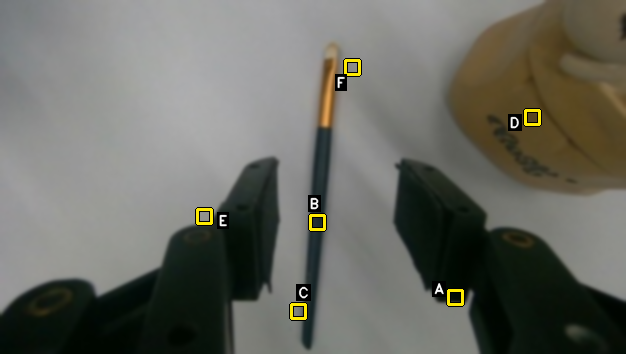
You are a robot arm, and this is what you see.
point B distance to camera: 16 cm
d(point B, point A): 9 cm
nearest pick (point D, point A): point A
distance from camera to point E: 17 cm
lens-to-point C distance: 16 cm
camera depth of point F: 17 cm
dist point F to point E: 11 cm
